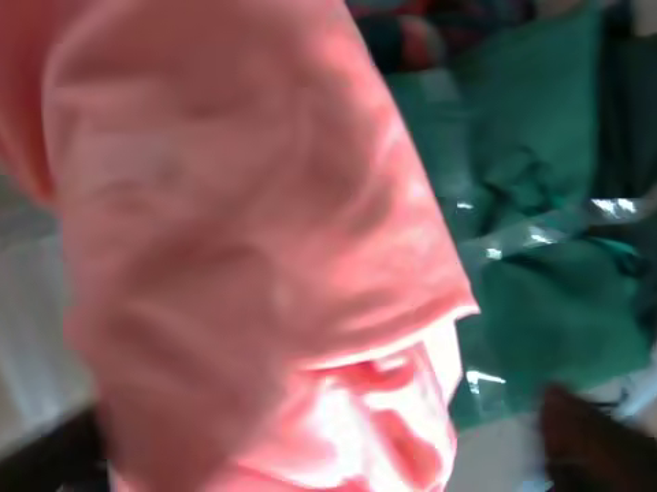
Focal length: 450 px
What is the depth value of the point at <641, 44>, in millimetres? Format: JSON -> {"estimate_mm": 205}
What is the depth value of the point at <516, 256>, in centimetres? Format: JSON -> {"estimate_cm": 17.6}
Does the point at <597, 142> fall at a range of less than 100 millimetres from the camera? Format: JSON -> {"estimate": false}
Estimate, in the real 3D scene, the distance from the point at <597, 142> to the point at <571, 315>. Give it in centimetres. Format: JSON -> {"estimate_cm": 7.0}
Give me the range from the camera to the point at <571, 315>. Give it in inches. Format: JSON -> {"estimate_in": 7.1}
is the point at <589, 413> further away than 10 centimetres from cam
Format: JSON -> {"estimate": false}
